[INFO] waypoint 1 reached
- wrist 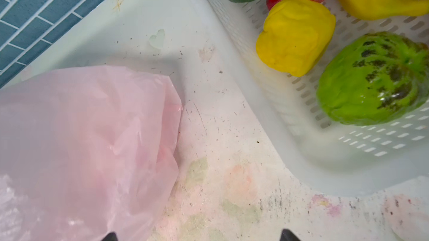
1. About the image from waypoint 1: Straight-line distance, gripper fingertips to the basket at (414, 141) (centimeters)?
14.9
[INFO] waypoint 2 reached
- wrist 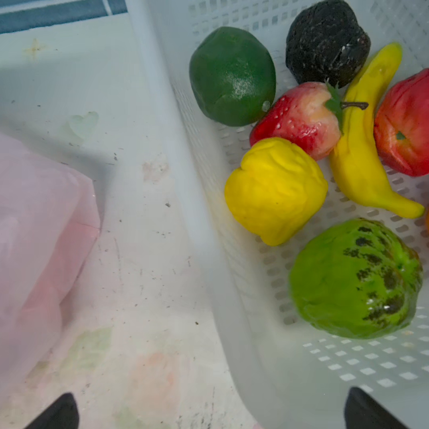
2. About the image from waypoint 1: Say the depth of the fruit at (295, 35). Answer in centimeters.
18.4
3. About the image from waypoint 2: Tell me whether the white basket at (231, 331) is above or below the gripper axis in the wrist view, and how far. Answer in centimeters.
0.3 up
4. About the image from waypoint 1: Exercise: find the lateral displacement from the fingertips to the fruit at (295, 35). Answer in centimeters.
9.4 right
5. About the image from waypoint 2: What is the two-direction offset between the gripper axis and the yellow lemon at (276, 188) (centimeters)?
4.7 right, then 4.1 up
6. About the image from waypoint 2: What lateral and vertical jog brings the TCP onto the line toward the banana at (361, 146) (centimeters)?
12.4 right, then 5.9 up
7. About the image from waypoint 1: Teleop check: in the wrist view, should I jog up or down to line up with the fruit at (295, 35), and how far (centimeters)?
7.4 up
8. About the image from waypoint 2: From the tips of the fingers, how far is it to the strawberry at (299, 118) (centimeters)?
19.2
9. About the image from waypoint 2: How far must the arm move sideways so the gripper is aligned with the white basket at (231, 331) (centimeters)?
1.3 right
